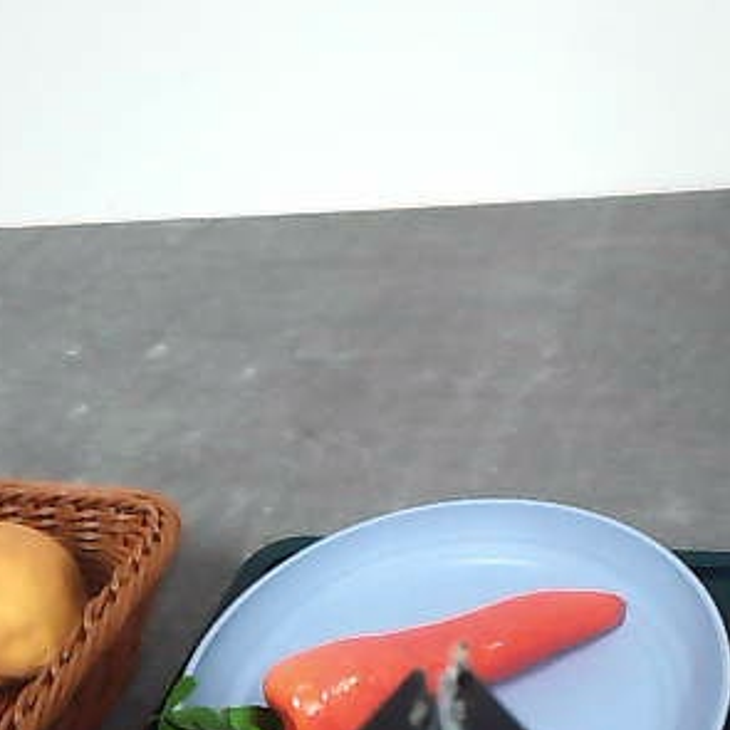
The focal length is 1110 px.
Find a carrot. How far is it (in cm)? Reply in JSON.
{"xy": [327, 691], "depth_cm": 37.7}
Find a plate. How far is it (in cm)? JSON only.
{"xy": [624, 708], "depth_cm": 39.3}
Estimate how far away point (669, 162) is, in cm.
73.3
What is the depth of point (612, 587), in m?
0.431
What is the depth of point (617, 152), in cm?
73.8
